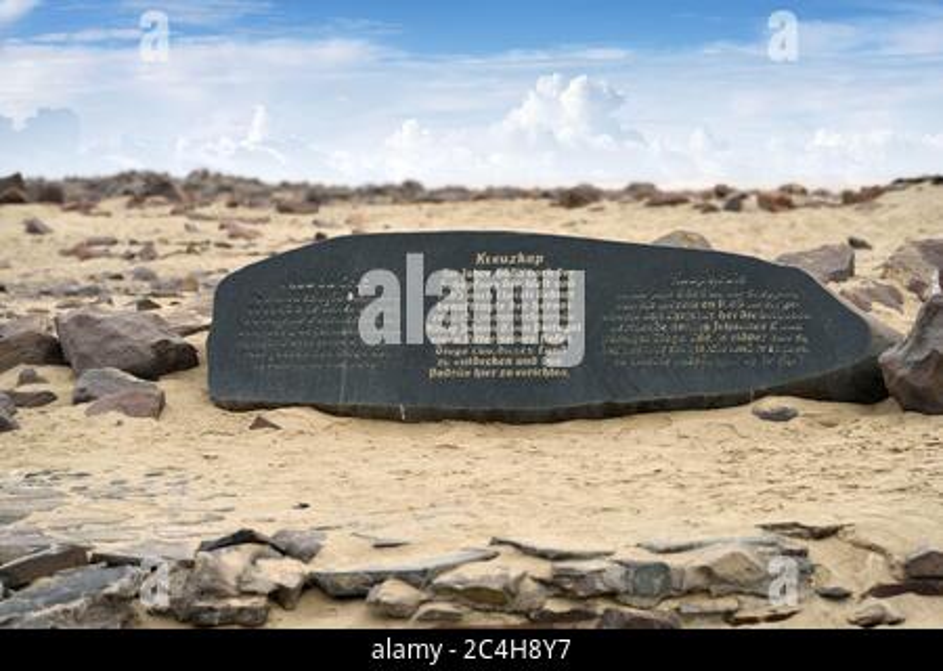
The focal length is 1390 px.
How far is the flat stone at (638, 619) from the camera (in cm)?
489.5
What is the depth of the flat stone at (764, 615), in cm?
502.3
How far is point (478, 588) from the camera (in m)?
5.043
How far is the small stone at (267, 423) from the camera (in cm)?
836.3
